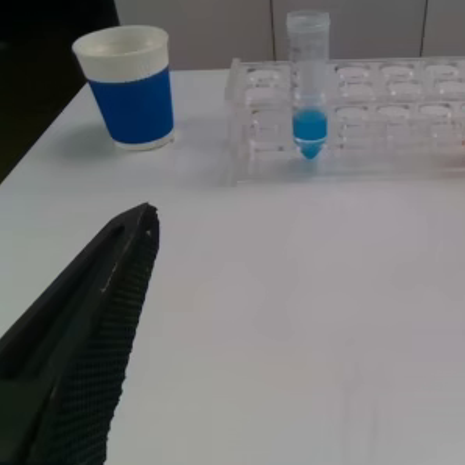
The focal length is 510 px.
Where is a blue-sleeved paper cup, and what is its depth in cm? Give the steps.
Location: (136, 113)
Endpoints: (119, 28), (127, 147)
Apparent size = sqrt((127 - 119)^2 + (147 - 28)^2) = 119 px
True size ≈ 10.6 cm
Distance from the camera = focal length * true size / apparent size = 510 * 10.6 / 119 = 45.4 cm
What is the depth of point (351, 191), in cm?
40.3
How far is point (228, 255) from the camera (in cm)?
34.9
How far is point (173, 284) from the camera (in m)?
0.329
